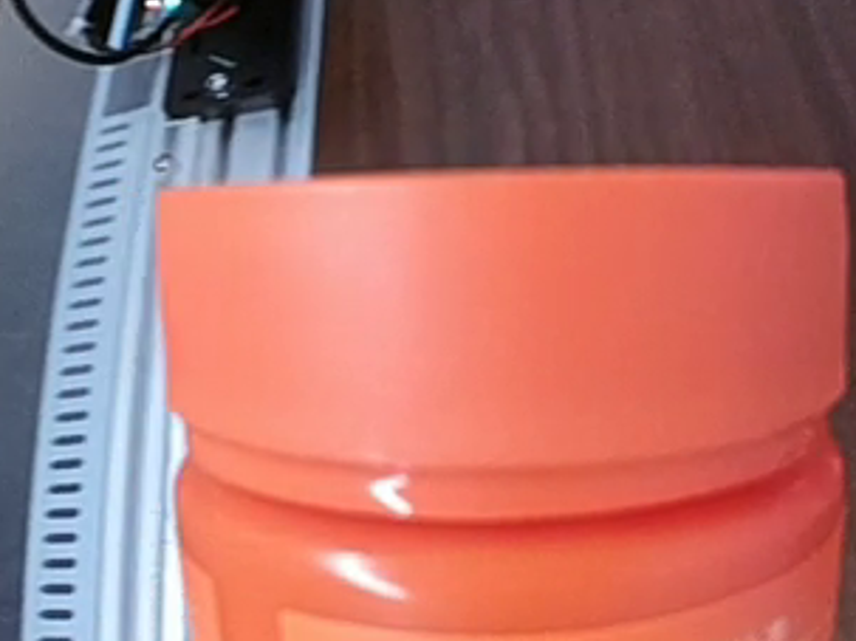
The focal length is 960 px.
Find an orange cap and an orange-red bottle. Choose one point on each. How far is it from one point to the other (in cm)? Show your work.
Orange cap: pixel (447, 343), depth ≈ 5.0 cm
Orange-red bottle: pixel (515, 478), depth ≈ 5.1 cm
Offset in the image plane ≈ 0.8 cm
Depth offset = 5.1 - 5.0 = 0.1 cm
Straight-line distance = √(offset in the image plane² + depth offset²) = √(0.8² + 0.1²) = 0.8 cm
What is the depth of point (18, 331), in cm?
41.6
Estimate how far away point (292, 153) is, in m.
0.430
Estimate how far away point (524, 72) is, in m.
0.428
